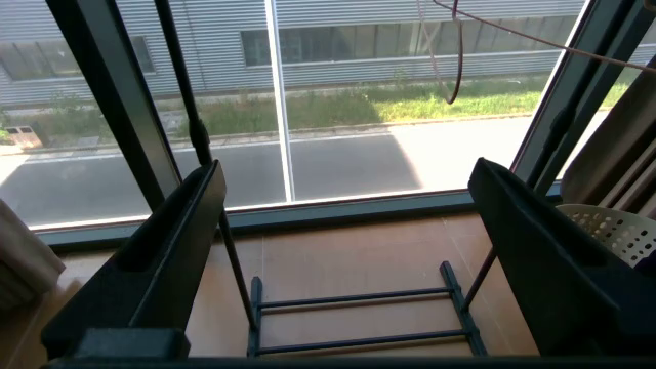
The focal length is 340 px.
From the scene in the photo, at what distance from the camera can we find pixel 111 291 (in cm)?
9.7
